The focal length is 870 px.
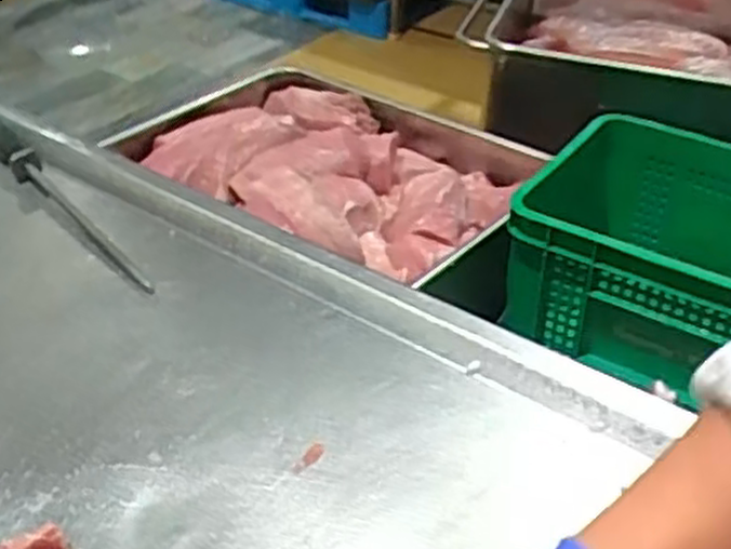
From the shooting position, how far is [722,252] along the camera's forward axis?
1.44 meters

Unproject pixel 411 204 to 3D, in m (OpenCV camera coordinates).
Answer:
(0.071, -0.108, 1.344)

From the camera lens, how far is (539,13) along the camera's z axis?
7.990ft

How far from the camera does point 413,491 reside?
0.69 m

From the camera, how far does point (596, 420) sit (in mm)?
721

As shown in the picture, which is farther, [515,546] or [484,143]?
[484,143]

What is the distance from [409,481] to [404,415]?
0.07 m

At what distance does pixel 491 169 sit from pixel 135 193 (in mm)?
759

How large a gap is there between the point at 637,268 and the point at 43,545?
0.80 meters

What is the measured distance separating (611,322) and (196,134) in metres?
0.70

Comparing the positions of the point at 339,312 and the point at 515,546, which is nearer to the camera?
the point at 515,546

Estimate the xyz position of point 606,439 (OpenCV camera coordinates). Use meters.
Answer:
(0.197, 0.135, 0.708)

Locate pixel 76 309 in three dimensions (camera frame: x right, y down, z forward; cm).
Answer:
(-29.0, 3.5, 86.7)

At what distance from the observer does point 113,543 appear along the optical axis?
2.143 ft

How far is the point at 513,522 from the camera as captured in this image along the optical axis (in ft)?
2.17

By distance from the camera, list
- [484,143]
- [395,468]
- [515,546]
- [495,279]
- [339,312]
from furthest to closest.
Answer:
[484,143] > [495,279] > [339,312] > [395,468] > [515,546]

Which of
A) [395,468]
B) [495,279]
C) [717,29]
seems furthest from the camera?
[717,29]

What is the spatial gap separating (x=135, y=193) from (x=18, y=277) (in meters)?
0.17

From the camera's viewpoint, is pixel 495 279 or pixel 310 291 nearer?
pixel 310 291

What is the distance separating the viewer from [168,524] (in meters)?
0.67

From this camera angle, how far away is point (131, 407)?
0.76 metres

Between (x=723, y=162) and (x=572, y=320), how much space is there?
383mm

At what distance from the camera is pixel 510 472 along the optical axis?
692mm
